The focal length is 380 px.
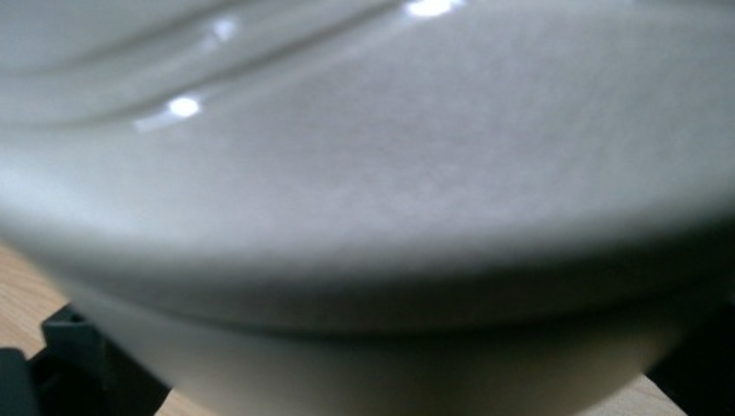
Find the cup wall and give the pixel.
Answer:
(373, 200)

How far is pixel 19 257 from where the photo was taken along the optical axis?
0.216m

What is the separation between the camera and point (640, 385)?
140 millimetres

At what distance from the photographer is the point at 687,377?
6.2 centimetres

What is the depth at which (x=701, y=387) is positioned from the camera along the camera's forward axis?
0.199 feet
